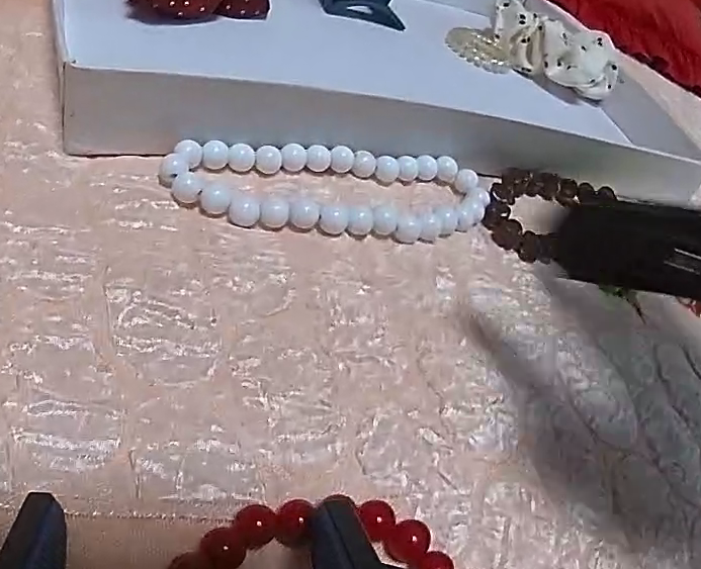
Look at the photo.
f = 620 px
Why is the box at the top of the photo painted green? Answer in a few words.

It isn't green; it's white.

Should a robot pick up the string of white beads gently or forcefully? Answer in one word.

Gently

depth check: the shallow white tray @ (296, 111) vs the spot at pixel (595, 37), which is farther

the spot at pixel (595, 37)

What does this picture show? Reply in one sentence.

Beaded bracelets lie on a shiny pale pink cloth beside a shallow white box holding hair accessories, with dark gripper jaws at the bottom edge.

